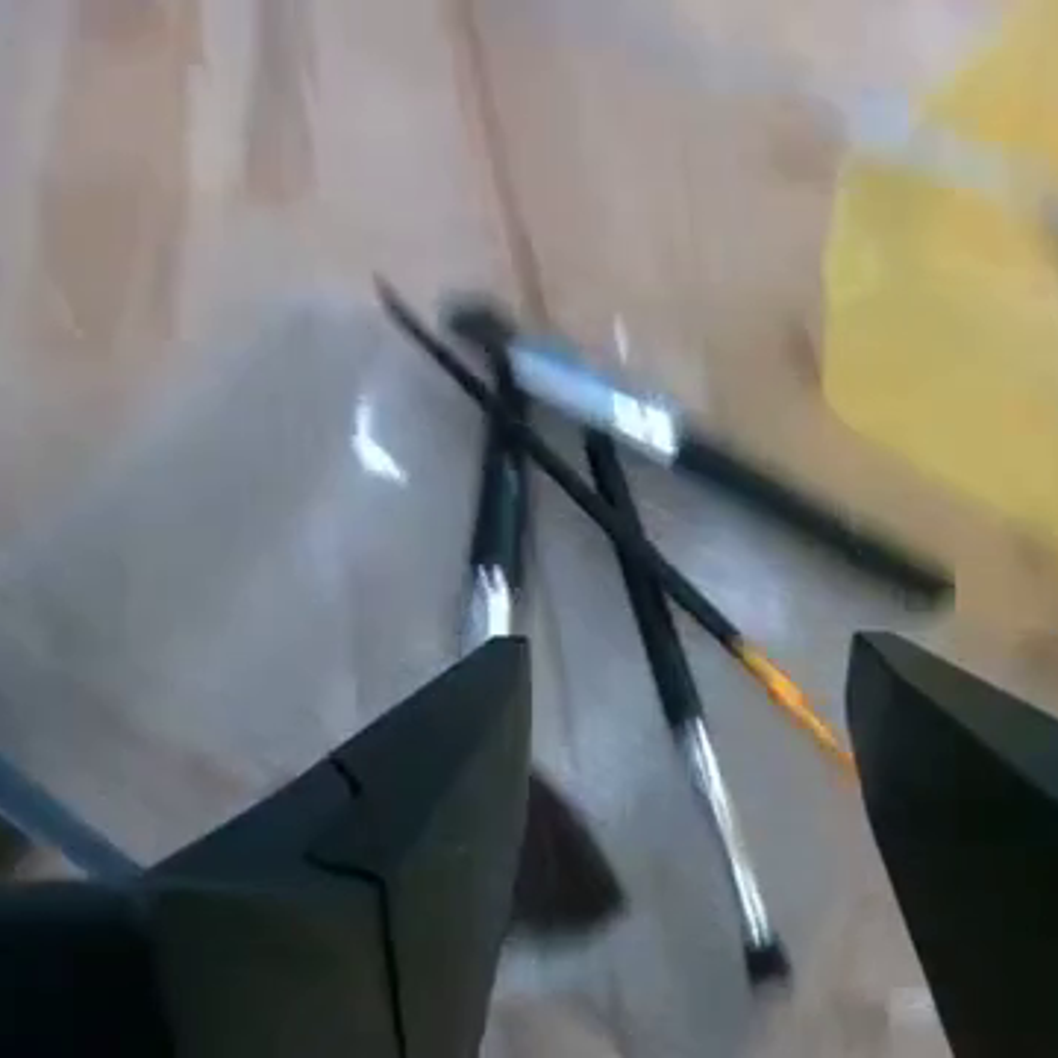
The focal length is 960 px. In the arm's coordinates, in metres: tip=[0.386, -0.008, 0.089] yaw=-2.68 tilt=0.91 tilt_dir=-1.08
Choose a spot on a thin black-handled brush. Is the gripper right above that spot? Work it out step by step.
Thin black-handled brush: pixel (765, 965)
Spot straight below the gripper: (690, 878)
Error right in the picture ≈ 0.014 m
Error up in the picture ≈ -0.016 m
Picture right, in the arm's axes = (cos(yaw), sin(yaw)) = (cos(-2.68), sin(-2.68)) = (-0.895, -0.445)
Picture up, in the arm's axes = (-sin(yaw), cos(yaw)) = (0.445, -0.895)
Move = error right × picture right + error up × picture up = 0.014 × (-0.895, -0.445) + (-0.016) × (0.445, -0.895) = (-0.020, 0.008) m
Target = tip + move = (0.386, -0.008) + (-0.020, 0.008) = (0.366, 0.000) m
Length of the move = √((-0.020)² + 0.008²) = 0.022 m
Lined up (within 0.02 m)? 0.022 ≥ 0.02, so no
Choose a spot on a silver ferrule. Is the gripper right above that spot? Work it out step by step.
Silver ferrule: pixel (562, 383)
Spot straight below the gripper: (690, 878)
Error right in the picture ≈ -0.031 m
Error up in the picture ≈ 0.126 m
Picture right, in the arm's axes = (cos(yaw), sin(yaw)) = (cos(-2.68), sin(-2.68)) = (-0.895, -0.445)
Picture up, in the arm's axes = (-sin(yaw), cos(yaw)) = (0.445, -0.895)
Move = error right × picture right + error up × picture up = -0.031 × (-0.895, -0.445) + 0.126 × (0.445, -0.895) = (0.084, -0.099) m
Target = tip + move = (0.386, -0.008) + (0.084, -0.099) = (0.470, -0.107) m
Length of the move = √(0.084² + (-0.099)²) = 0.130 m
Lined up (within 0.02 m)? 0.130 ≥ 0.02, so no
